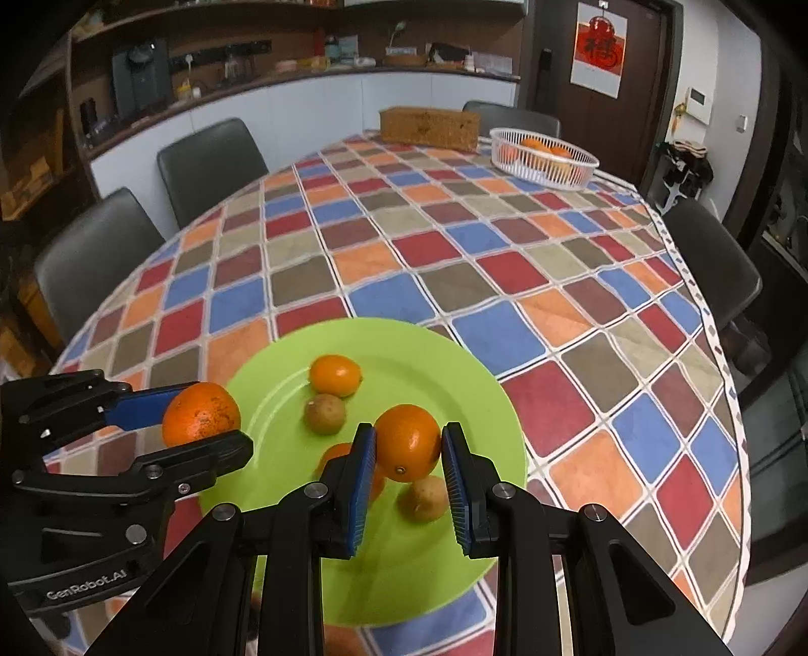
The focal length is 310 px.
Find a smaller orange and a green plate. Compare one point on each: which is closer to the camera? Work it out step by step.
Smaller orange: at (332, 374), depth ≈ 20.5 cm
Green plate: at (408, 570), depth ≈ 14.3 cm
Compare the depths: 14.3 < 20.5
Answer: green plate
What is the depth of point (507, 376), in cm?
24.4
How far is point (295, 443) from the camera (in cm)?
19.8
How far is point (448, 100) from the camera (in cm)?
132.6
